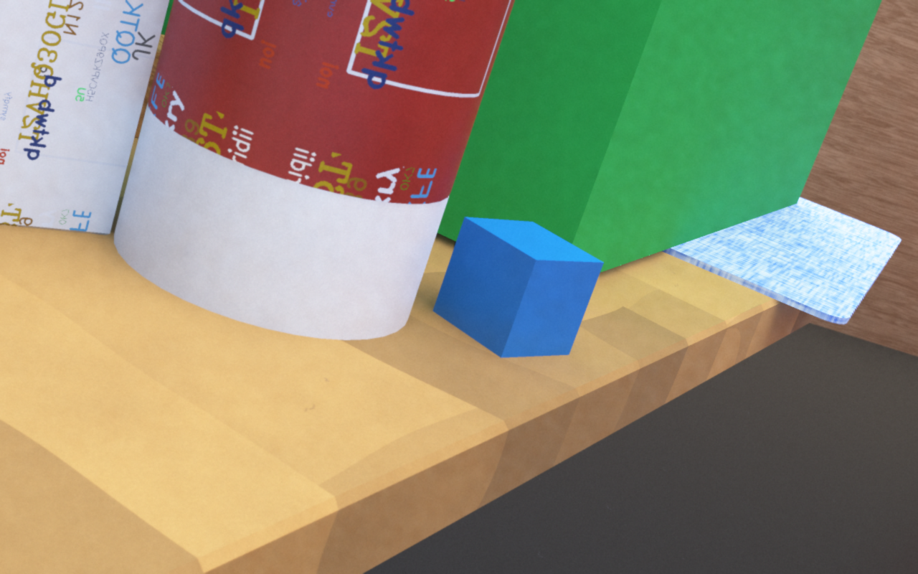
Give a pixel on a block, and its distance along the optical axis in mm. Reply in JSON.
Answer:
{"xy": [516, 288], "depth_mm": 372}

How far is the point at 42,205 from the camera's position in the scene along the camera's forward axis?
1.150ft

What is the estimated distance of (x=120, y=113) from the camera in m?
0.352

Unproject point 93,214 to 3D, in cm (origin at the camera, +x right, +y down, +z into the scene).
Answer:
(-10.1, -2.0, 36.0)

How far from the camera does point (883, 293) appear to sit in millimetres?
4259

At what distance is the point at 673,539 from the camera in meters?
2.378

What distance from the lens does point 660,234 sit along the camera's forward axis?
0.547 metres

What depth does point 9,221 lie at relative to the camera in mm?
347

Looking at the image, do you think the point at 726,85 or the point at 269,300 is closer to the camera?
the point at 269,300

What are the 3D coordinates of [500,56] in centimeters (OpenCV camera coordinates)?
(1.4, -8.0, 45.1)

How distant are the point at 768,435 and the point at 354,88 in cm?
290.2

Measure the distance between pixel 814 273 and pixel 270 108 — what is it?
1.226 ft

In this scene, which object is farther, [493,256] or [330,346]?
[493,256]

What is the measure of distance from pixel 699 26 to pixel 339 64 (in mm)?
197

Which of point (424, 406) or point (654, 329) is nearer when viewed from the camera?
point (424, 406)

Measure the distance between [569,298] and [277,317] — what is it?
9.3 centimetres

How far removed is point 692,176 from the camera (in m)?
0.553

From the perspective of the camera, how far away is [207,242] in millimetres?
334
